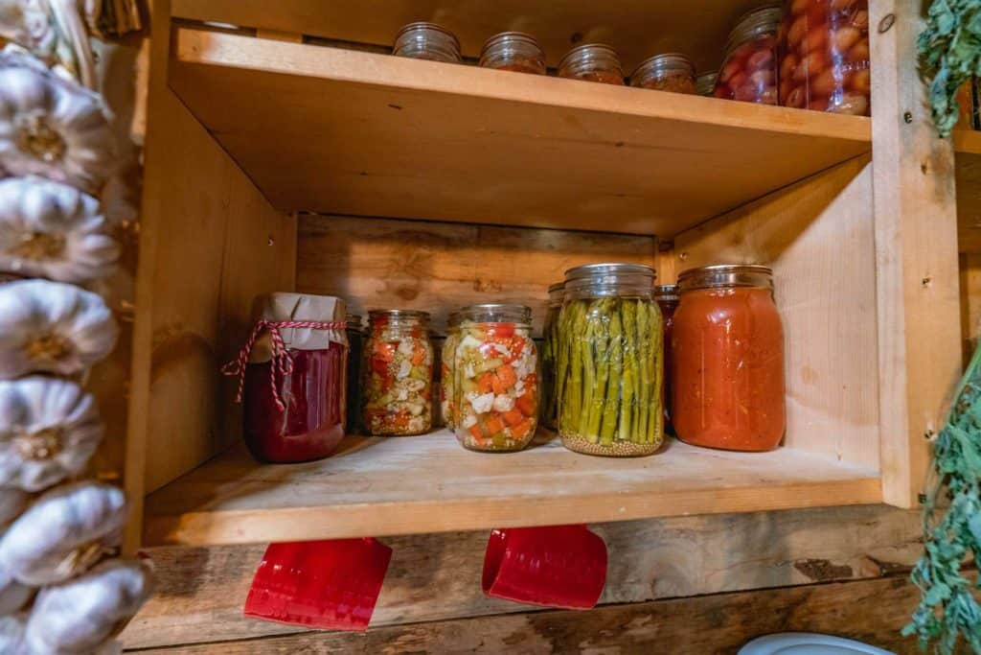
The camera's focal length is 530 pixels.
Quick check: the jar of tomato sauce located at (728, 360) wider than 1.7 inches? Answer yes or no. Yes
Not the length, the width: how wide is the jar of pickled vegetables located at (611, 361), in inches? 3.6 inches
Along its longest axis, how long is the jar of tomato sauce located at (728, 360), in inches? I'd put the jar of tomato sauce located at (728, 360) at 6.6 inches.
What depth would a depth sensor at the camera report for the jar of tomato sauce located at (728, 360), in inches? Roughly 18.6 inches from the viewpoint.
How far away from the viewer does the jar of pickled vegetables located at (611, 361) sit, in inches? The jar of pickled vegetables located at (611, 361) sits about 18.3 inches away.
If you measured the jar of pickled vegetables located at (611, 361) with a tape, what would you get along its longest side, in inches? About 6.6 inches.
